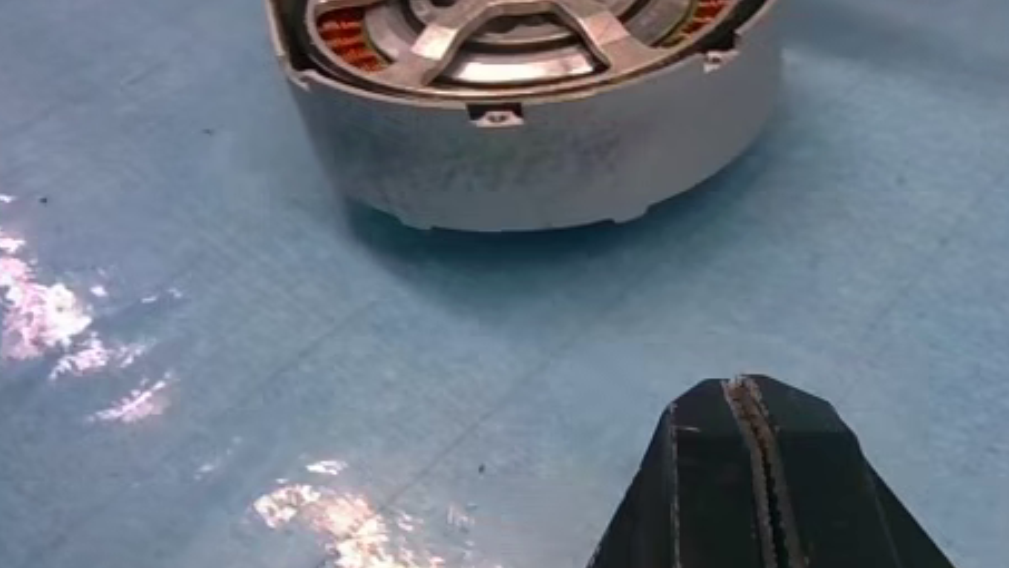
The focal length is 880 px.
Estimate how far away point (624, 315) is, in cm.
14.8
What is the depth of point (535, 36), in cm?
14.9
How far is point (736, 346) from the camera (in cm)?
14.2
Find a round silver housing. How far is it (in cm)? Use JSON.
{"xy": [522, 50], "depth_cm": 14.8}
